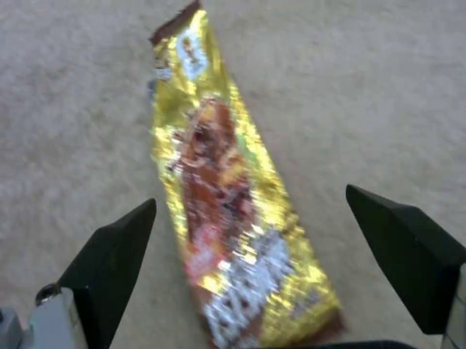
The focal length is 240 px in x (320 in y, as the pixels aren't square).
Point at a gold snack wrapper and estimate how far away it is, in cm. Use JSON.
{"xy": [264, 293], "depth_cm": 13.5}
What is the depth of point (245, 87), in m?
0.204
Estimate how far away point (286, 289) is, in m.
0.138
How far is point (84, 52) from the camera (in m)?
0.215
